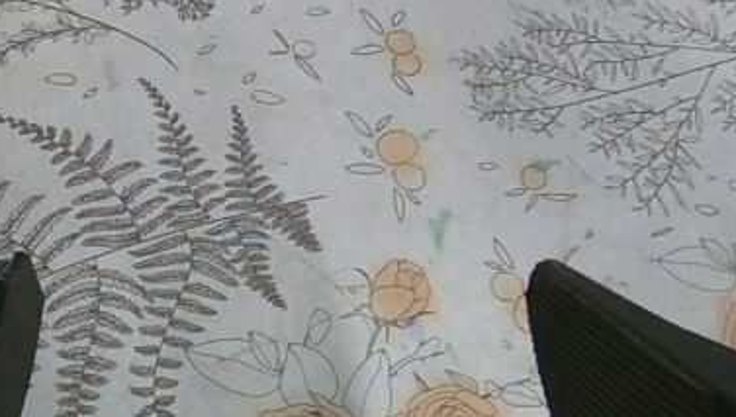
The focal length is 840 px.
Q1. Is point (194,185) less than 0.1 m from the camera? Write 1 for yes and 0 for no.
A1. 0

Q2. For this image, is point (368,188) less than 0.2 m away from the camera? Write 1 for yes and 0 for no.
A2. 0

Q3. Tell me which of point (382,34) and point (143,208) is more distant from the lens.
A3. point (382,34)

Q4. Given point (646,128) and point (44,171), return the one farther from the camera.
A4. point (646,128)

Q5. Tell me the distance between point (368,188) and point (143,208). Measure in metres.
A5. 0.064

